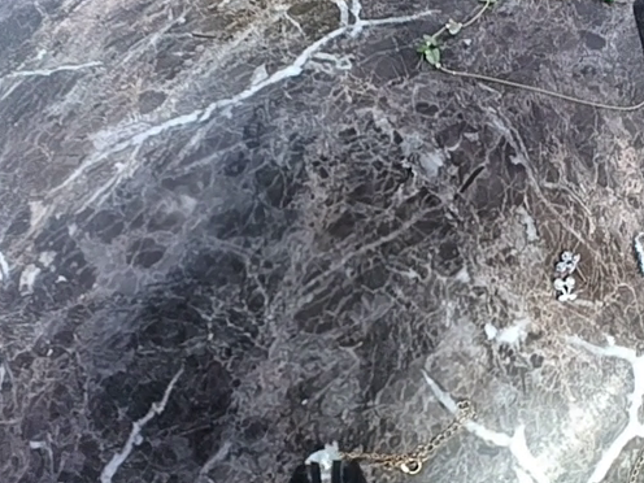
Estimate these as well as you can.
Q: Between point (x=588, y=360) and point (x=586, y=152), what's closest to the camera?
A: point (x=588, y=360)
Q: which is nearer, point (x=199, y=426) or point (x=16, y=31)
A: point (x=199, y=426)
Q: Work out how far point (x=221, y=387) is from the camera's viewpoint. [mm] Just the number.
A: 167
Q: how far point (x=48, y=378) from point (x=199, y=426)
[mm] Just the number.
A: 80
